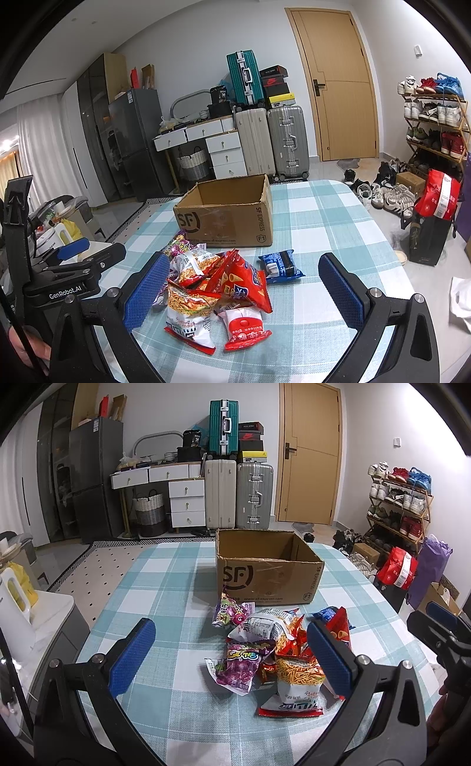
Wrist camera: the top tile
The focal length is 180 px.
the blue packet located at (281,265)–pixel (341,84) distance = 7.6ft
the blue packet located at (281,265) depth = 0.9ft
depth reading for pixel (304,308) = 0.7ft
